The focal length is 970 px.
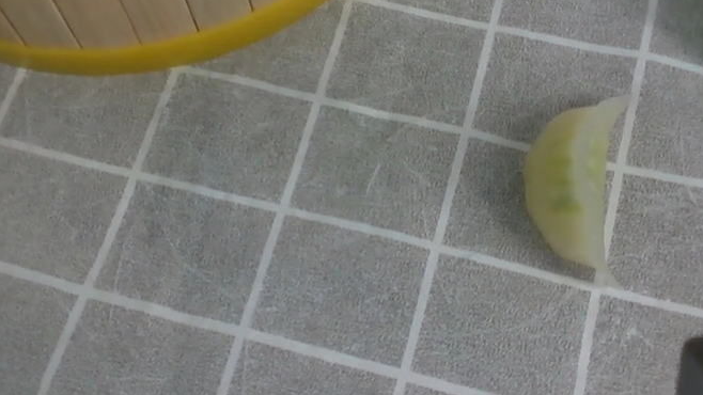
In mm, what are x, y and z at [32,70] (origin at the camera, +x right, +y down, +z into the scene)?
(-107, -43, 326)

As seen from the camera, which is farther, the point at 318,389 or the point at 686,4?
the point at 686,4

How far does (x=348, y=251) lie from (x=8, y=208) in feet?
0.356

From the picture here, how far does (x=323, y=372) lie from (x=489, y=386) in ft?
0.158

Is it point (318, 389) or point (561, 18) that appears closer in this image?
point (318, 389)

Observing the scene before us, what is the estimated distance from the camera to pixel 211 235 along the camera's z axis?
0.300 m

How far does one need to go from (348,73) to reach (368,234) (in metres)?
0.057

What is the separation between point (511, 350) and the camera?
0.281 metres

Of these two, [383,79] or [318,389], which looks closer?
[318,389]

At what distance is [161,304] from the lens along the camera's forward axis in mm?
292

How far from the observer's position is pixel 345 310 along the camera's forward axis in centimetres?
28.9

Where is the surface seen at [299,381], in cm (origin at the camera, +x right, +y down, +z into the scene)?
(-1.5, 5.3, 28.2)

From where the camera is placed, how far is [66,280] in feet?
0.974

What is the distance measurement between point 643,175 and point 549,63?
4.8cm

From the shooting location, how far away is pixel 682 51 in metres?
0.315

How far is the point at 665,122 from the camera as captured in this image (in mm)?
306

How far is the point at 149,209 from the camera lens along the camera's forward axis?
0.998 feet

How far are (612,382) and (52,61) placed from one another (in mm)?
201

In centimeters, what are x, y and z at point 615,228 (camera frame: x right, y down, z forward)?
(8.0, 1.0, 29.4)

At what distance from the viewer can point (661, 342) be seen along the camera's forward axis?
27.9 cm

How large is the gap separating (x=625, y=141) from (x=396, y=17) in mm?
86
